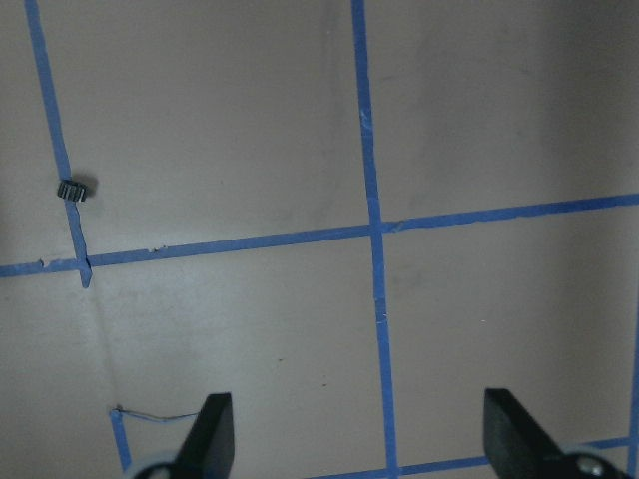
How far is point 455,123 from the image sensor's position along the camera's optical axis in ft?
1.245

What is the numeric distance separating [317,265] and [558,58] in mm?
259

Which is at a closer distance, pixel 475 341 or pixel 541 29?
pixel 541 29

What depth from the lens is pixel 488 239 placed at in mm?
402

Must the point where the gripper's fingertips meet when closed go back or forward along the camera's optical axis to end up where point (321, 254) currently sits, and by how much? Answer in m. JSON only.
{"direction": "forward", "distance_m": 0.238}

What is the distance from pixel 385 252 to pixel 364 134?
0.334 ft

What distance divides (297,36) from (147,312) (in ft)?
0.855

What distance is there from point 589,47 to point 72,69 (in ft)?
1.341

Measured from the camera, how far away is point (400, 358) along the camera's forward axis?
16.62 inches

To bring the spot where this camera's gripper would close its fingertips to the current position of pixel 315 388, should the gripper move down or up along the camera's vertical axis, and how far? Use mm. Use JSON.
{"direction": "down", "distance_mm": 79}

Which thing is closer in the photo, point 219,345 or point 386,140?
point 386,140

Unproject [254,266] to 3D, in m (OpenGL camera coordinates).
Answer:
(-0.058, -0.023, -0.397)

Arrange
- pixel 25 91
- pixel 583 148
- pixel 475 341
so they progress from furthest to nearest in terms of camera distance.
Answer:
pixel 475 341 > pixel 583 148 > pixel 25 91

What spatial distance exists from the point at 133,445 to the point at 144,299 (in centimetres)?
14.4

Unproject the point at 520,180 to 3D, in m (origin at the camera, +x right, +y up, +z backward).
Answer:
(0.168, 0.050, -0.392)

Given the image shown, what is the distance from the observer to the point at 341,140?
0.378m

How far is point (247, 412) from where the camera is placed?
1.400ft

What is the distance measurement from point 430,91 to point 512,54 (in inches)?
2.79

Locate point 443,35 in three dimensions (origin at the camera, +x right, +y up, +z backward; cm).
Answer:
(9.6, 16.1, -36.5)

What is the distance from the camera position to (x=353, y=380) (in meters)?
0.425

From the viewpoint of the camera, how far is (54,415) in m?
0.419

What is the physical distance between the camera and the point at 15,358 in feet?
1.330

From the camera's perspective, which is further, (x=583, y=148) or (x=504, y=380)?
(x=504, y=380)

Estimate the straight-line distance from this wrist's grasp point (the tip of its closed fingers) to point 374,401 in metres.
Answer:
0.288

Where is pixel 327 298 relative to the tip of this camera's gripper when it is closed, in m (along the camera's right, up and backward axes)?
(-0.006, 0.006, -0.247)

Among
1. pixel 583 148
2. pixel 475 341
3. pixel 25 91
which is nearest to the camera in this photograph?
pixel 25 91

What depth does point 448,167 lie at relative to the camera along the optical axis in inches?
15.24
